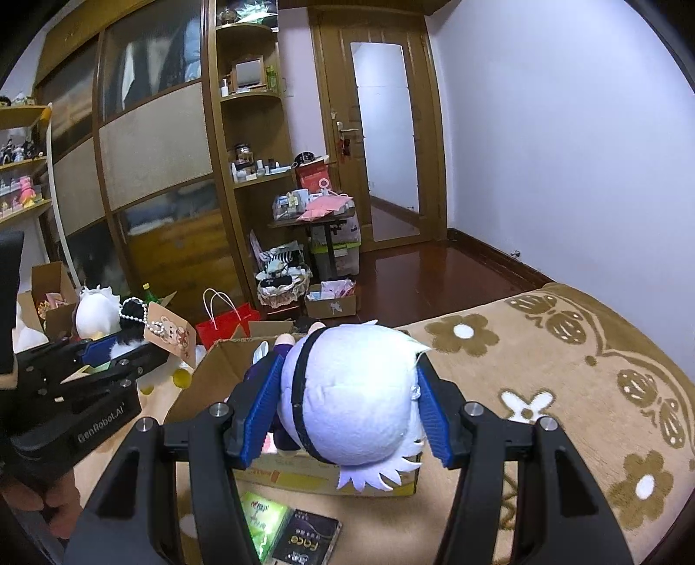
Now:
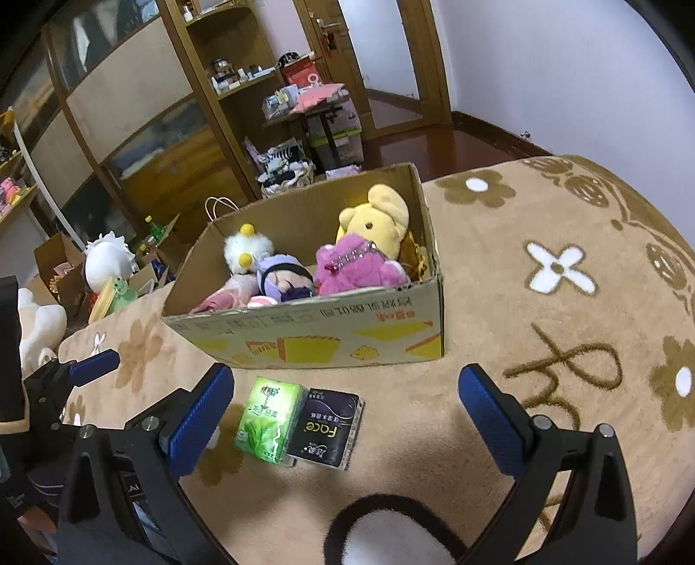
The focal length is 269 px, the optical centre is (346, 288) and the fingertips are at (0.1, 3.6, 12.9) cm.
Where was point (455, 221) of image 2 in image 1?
[438, 368]
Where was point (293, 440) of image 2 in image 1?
[278, 548]
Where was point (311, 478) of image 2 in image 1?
out of view
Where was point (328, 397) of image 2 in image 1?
[311, 518]
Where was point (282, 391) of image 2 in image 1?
[271, 509]
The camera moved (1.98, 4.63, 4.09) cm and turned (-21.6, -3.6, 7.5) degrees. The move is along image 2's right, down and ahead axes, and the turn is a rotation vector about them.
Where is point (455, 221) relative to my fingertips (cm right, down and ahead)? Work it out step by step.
Same point in image 1: (438, 368)
Lens distortion: too large to triangulate
Depth by eye ≈ 31.4 cm
Right of the camera ≈ 13.7 cm
Down from the camera ≈ -8.6 cm
Offset = (right, down, depth) − fingertips = (13.7, -8.6, 31.4) − (0.1, 3.6, 12.9) = (13.6, -12.2, 18.5) cm
Between the fingers? no
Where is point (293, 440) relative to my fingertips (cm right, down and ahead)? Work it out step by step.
Same point in image 1: (278, 548)
Lens distortion: too large to triangulate
Depth by eye ≈ 18.7 cm
Right of the camera ≈ -4.2 cm
Down from the camera ≈ 12.1 cm
Offset = (right, down, depth) − fingertips = (-4.2, 12.1, 18.7) − (0.1, 3.6, 12.9) = (-4.3, 8.5, 5.8) cm
Between the fingers? no
